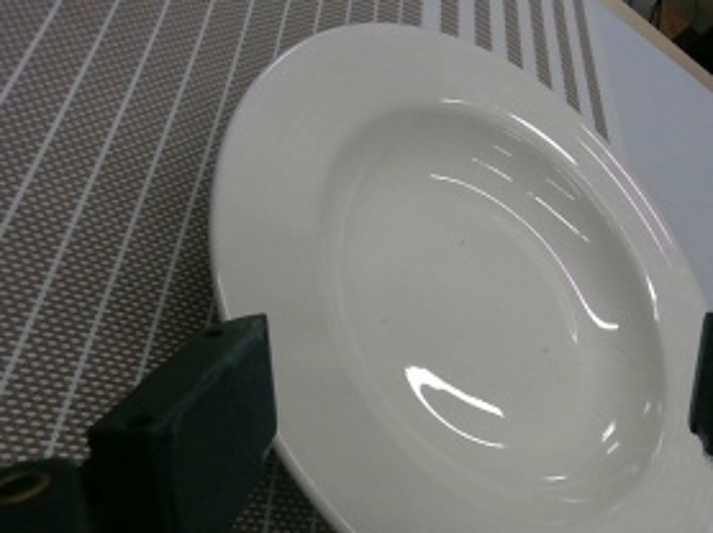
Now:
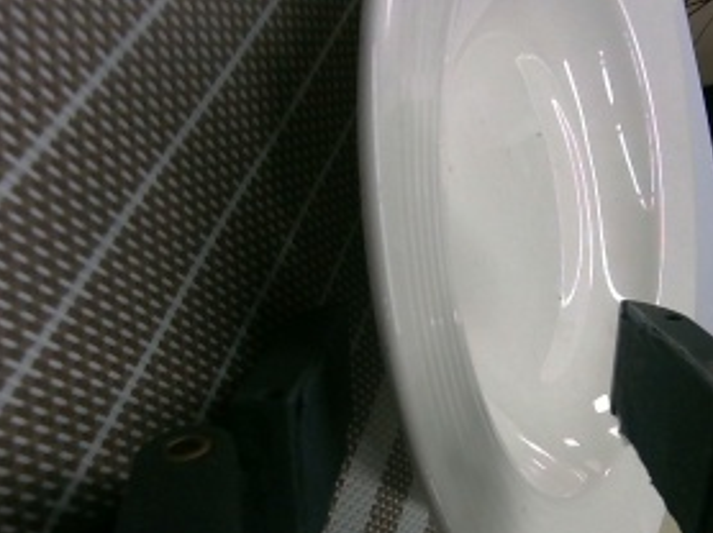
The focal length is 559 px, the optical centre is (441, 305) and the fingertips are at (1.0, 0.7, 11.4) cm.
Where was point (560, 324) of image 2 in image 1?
[560, 369]
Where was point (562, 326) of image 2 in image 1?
[564, 370]
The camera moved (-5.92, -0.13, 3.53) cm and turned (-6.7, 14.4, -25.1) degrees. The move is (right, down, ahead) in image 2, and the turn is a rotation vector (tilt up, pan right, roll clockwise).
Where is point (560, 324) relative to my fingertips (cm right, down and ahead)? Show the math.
Same point in image 1: (560, 369)
Lens distortion: small
Corrected for the turn = (560, 369) rotated by (6.7, -14.4, 25.1) degrees = (398, 318)
Disparity in x = 398 - 560 = -162 px
Pixels from centre = 398 - 441 = -43 px
Depth = (focal length × move right - pixels from centre × move ahead) / disparity = (559 × (-5.92) - (-43) × 3.53) / (-162) = (-3309.28 - (-151.79)) / (-162) = -3157.49 / (-162) = 19.5 cm
Right of the camera = (x - centre x) × depth / focal length = (560 - 441) × 19.5 / 559 = 4.2 cm
Down from the camera = (y - centre y) × depth / focal length = (324 - 305) × 19.5 / 559 = 0.7 cm
From the fingertips = (right, down, depth) - fingertips = (4.2, 0.7, 19.5) - (1.0, 0.7, 11.4) = (3.2, 0.0, 8.1) cm
If I closed now, would that point be between the fingertips? no
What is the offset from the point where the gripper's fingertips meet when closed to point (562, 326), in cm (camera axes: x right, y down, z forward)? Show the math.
Same point in image 1: (564, 370)
Lens distortion: small
Corrected for the turn = (564, 370) rotated by (6.7, -14.4, 25.1) degrees = (401, 320)
Disparity in x = 401 - 562 = -161 px
Pixels from centre = 401 - 441 = -40 px
Depth = (focal length × move right - pixels from centre × move ahead) / disparity = (559 × (-5.92) - (-40) × 3.53) / (-161) = (-3309.28 - (-141.2)) / (-161) = -3168.08 / (-161) = 19.7 cm
Right of the camera = (x - centre x) × depth / focal length = (562 - 441) × 19.7 / 559 = 4.3 cm
Down from the camera = (y - centre y) × depth / focal length = (326 - 305) × 19.7 / 559 = 0.7 cm
From the fingertips = (right, down, depth) - fingertips = (4.3, 0.7, 19.7) - (1.0, 0.7, 11.4) = (3.3, 0.0, 8.3) cm
If I closed now, would that point be between the fingertips? no
